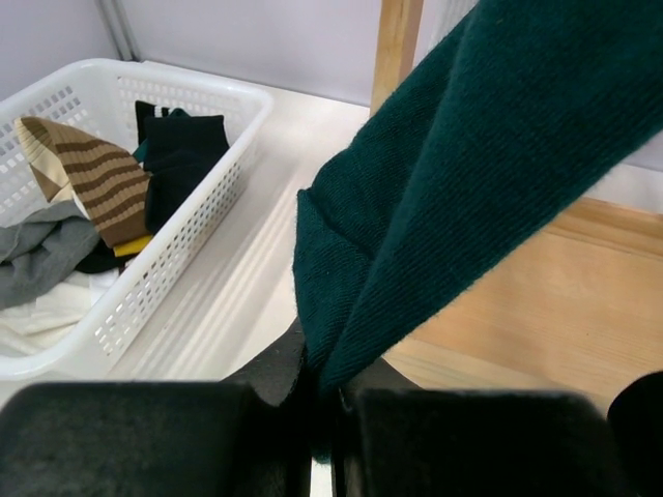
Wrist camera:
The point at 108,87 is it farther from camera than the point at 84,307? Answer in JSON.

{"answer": true}

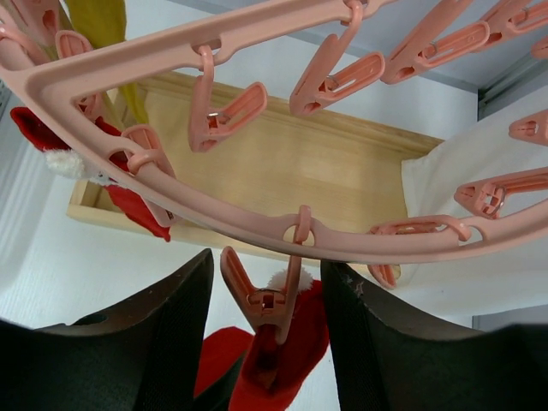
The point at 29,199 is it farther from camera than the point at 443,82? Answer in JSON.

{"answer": false}

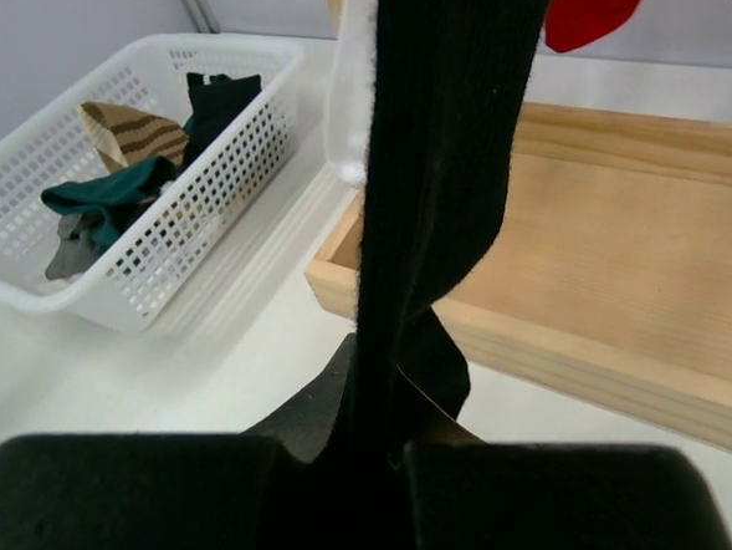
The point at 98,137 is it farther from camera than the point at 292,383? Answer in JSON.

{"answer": true}

